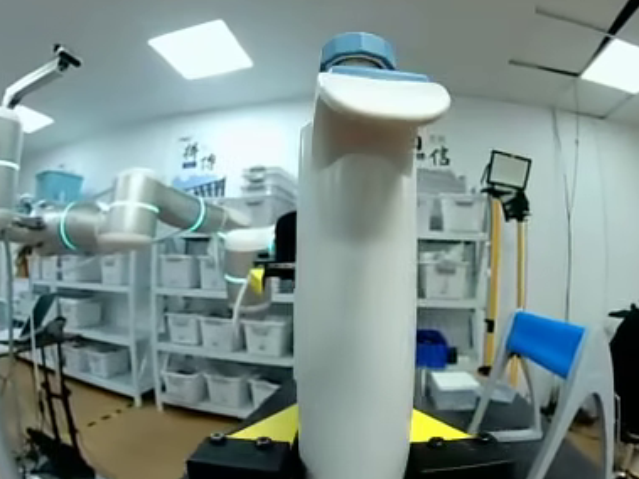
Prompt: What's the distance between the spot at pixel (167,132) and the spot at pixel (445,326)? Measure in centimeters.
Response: 312.1cm.

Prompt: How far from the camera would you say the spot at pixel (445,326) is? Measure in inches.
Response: 100.0in.

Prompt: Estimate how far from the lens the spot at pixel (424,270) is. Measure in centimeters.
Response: 208.9cm.

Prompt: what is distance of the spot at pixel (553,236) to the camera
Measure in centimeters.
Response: 241.3cm.

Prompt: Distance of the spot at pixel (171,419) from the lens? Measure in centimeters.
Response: 223.2cm.

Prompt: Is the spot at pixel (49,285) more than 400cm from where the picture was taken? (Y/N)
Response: N.

